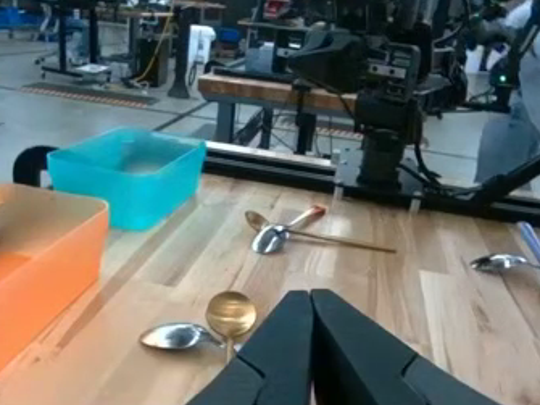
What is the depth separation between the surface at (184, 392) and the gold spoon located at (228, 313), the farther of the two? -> 80 millimeters
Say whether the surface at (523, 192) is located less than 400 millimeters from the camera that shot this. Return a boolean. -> False
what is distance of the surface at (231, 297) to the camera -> 430 millimeters
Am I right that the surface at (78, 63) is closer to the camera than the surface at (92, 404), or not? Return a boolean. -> False
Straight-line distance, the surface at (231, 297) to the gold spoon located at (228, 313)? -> 16 millimeters
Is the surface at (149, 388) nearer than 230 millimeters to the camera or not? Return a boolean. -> False
